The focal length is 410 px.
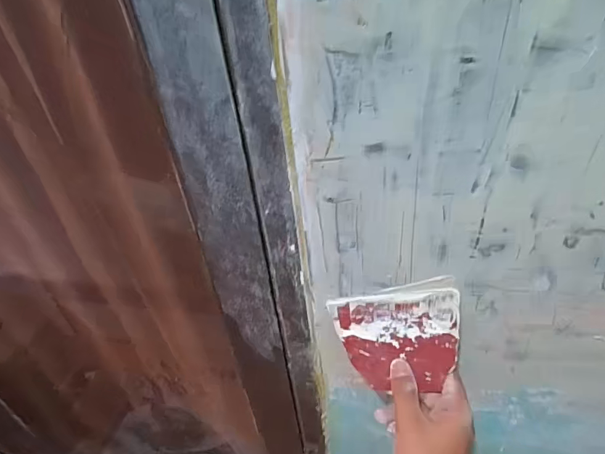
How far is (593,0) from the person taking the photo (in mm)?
224

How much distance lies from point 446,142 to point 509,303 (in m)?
0.171

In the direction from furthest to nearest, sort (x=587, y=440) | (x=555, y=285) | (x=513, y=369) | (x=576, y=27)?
1. (x=587, y=440)
2. (x=513, y=369)
3. (x=555, y=285)
4. (x=576, y=27)

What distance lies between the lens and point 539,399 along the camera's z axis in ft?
1.430

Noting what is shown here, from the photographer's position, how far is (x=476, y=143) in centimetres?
28.7

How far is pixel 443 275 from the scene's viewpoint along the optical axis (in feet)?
1.192

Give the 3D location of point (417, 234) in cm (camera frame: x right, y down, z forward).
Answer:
(9.8, 0.7, 34.4)

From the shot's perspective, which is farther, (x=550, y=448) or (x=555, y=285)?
(x=550, y=448)

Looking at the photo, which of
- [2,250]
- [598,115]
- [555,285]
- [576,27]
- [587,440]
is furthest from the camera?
[2,250]

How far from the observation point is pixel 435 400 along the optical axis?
0.403 meters

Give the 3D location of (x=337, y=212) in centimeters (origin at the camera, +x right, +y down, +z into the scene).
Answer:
(3.0, -1.2, 34.8)

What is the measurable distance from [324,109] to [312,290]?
0.192 m

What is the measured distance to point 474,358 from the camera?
16.55 inches

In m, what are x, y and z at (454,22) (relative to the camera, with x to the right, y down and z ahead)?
(0.091, -0.123, 0.245)

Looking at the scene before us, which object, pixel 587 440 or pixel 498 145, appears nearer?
pixel 498 145

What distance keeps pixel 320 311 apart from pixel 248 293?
3.30 inches

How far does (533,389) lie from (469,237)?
0.713 feet

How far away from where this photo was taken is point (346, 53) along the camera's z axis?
10.62 inches

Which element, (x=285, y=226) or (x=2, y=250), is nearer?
(x=285, y=226)

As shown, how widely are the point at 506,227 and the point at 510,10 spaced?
0.517ft

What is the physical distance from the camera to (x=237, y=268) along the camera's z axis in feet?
1.411

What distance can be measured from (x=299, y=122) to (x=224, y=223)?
0.451 feet

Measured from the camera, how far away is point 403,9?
0.246 metres
